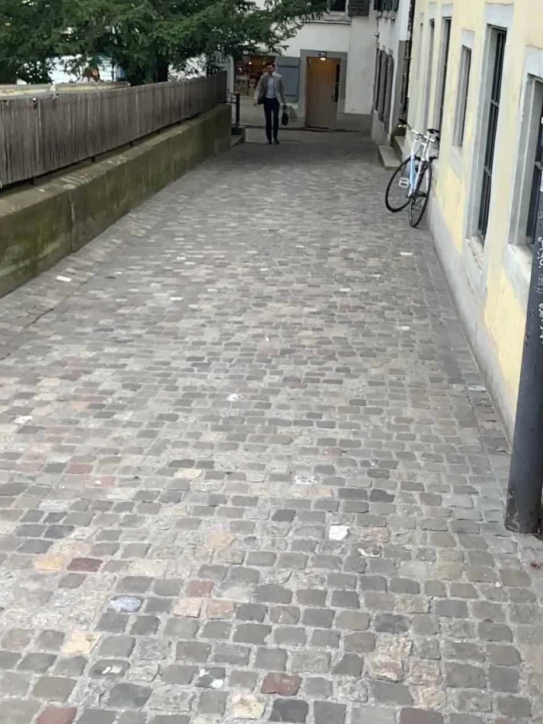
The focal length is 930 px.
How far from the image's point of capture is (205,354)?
499 cm

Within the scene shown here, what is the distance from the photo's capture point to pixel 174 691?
7.83 feet

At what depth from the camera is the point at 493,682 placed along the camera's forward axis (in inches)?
95.5

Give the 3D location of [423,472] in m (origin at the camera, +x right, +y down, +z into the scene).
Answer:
(0.59, 0.42, 3.63)

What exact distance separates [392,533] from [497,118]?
8.34 feet

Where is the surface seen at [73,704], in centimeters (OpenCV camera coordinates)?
(-48, 83, 233)

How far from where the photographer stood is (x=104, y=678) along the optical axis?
2428 millimetres

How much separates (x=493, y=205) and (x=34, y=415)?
251 centimetres

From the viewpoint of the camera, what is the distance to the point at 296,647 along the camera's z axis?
8.40 feet

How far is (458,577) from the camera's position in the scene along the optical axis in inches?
114

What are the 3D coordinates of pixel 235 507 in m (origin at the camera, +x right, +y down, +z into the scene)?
(-0.13, 0.51, 3.36)

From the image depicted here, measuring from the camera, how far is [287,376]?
4.69 meters

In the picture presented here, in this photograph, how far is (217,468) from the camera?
368cm

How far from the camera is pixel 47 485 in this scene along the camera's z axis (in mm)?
3508
